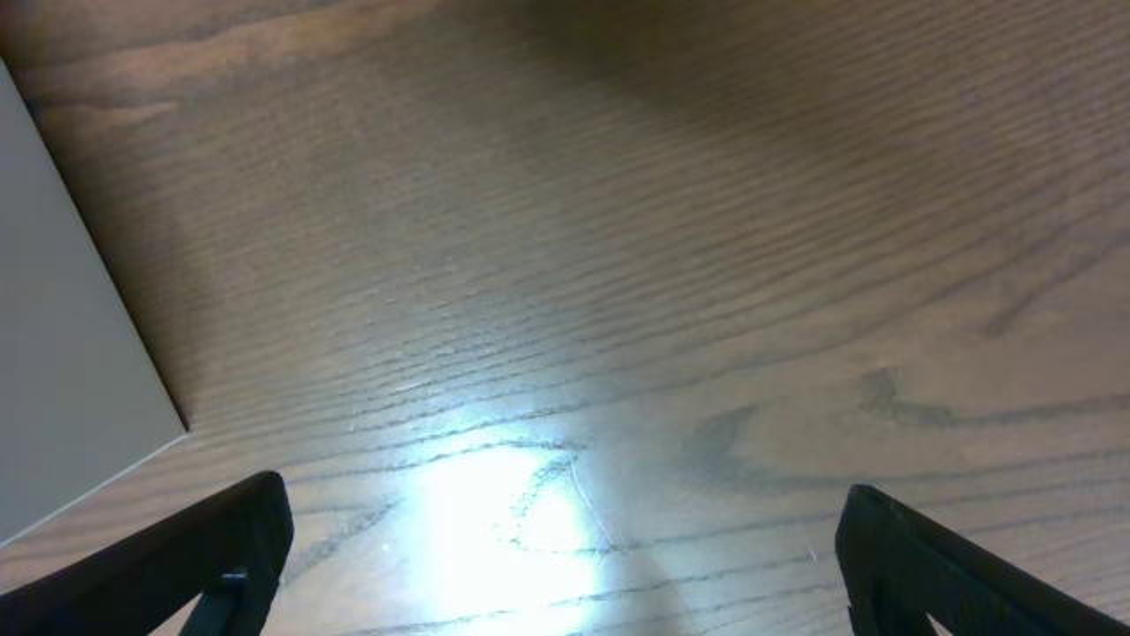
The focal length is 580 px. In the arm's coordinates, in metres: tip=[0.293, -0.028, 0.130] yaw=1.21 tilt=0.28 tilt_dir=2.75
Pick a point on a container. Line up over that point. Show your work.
Container: at (73, 302)
Where the gripper would land: (558, 349)
Gap right in the image ≈ -0.179 m
Gap up in the image ≈ 0.022 m
Image right, in the arm's axes = (cos(yaw), sin(yaw)) = (cos(1.21), sin(1.21)) = (0.353, 0.936)
Image up, in the arm's axes = (-sin(yaw), cos(yaw)) = (-0.936, 0.353)
Move = gap right × image right + gap up × image up = -0.179 × (0.353, 0.936) + 0.022 × (-0.936, 0.353) = (-0.084, -0.160) m
Goal = tip + move = (0.293, -0.028) + (-0.084, -0.160) = (0.209, -0.188) m
Length of the move = √((-0.084)² + (-0.160)²) = 0.181 m
Lined up already (within 0.02 m)? 0.181 ≥ 0.02, so no
